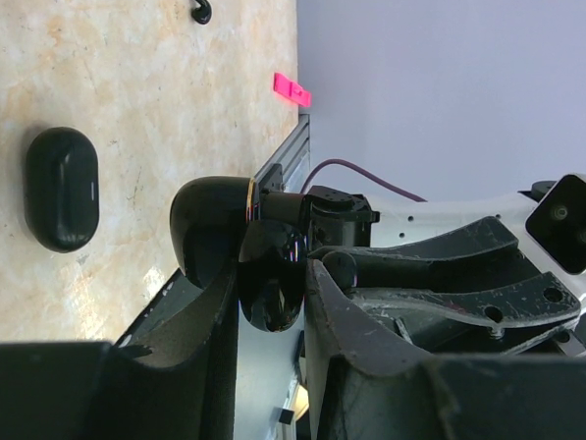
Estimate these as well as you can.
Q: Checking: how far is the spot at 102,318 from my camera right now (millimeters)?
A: 286mm
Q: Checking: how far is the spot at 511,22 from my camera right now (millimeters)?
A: 645mm
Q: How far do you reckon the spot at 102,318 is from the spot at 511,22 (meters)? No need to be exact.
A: 0.69m
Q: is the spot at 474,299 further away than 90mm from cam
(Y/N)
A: Y
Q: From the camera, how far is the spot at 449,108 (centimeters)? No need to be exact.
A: 73cm
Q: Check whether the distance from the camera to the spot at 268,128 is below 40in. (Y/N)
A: Y
